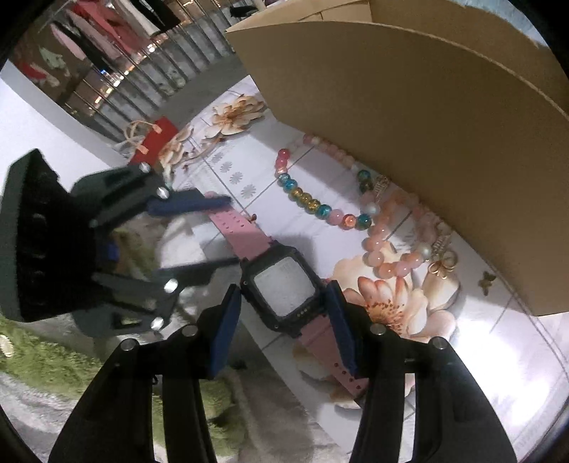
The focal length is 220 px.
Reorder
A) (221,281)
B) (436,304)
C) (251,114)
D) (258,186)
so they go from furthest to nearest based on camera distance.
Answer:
(251,114) > (258,186) > (221,281) > (436,304)

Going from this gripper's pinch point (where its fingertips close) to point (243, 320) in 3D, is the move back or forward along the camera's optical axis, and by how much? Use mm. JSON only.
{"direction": "forward", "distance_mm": 23}

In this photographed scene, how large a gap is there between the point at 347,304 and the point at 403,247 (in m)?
0.06

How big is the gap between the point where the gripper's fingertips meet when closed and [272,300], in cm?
1.9

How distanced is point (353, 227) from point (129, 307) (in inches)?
6.41

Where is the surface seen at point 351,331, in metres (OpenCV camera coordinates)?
(0.028, 0.039, 0.080)

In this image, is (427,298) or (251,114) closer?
(427,298)

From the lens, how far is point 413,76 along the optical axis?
68 mm

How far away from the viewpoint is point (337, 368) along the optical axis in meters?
0.10

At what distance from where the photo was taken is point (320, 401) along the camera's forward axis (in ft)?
0.36

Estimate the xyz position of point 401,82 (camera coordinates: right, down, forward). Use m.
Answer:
(0.059, -0.076, 0.077)

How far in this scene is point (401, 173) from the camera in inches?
5.44

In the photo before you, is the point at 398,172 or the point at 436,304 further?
the point at 398,172

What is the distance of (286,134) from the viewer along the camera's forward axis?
21.0 centimetres

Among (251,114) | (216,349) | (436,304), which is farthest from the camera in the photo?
(251,114)

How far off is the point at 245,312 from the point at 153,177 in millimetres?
121

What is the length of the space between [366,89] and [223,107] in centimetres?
25.2

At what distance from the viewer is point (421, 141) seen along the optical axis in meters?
0.10

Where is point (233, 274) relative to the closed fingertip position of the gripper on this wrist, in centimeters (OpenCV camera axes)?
(-4.0, -0.5, 4.2)

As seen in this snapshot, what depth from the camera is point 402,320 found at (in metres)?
0.11

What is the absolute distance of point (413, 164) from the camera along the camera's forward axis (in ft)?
0.40

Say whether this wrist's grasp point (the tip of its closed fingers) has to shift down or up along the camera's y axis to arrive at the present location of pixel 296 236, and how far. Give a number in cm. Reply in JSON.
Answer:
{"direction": "up", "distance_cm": 3.6}

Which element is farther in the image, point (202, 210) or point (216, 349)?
point (202, 210)

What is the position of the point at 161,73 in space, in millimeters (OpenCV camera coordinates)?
(-1223, -1645, 1516)

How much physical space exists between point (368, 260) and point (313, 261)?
3.8 cm

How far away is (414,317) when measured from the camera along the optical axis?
10.6 cm

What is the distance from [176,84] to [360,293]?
8.328 feet
